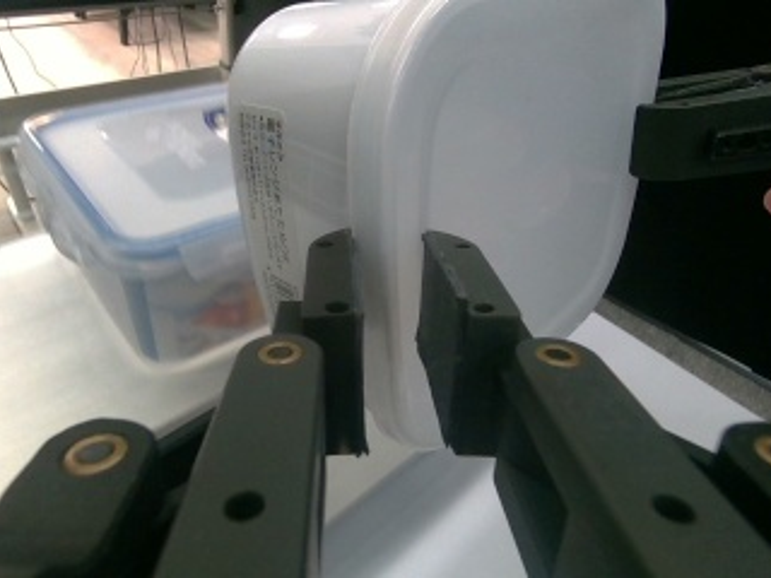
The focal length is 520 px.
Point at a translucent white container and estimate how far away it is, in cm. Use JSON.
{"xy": [434, 114], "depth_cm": 11.9}
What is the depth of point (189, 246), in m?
0.175
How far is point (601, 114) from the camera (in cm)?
17.0
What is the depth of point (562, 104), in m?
0.161
